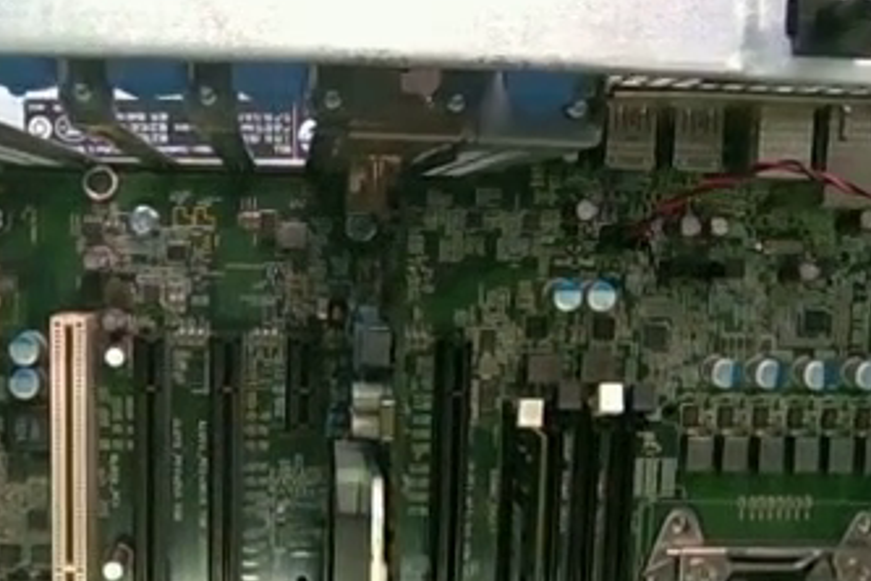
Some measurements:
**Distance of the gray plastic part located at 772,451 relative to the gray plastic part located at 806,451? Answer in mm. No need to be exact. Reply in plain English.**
Estimated: 10 mm.

